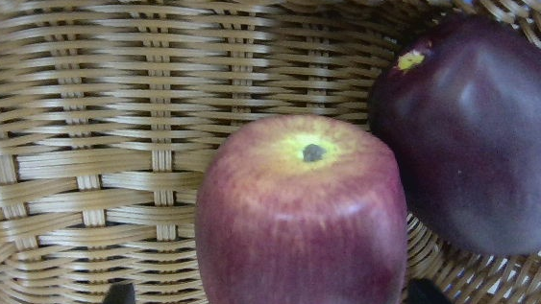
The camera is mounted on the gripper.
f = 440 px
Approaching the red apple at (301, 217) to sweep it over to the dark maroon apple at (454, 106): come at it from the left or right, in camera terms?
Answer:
Left.
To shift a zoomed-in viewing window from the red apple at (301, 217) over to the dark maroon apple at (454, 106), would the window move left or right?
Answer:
Right.
